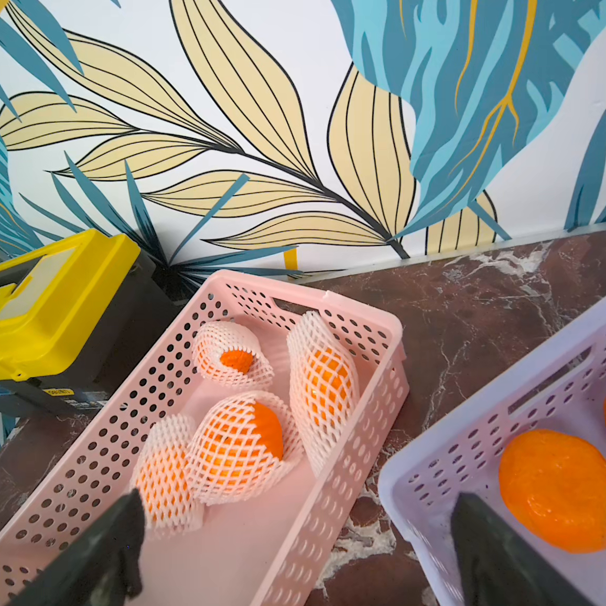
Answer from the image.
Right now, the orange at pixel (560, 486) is 19.3 cm from the gripper tips.
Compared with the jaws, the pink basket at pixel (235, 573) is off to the left.
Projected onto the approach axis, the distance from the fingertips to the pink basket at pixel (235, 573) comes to 10.8 cm.
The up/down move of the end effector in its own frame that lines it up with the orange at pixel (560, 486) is 8.8 cm down.
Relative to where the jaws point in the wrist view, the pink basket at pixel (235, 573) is 22.4 cm down.
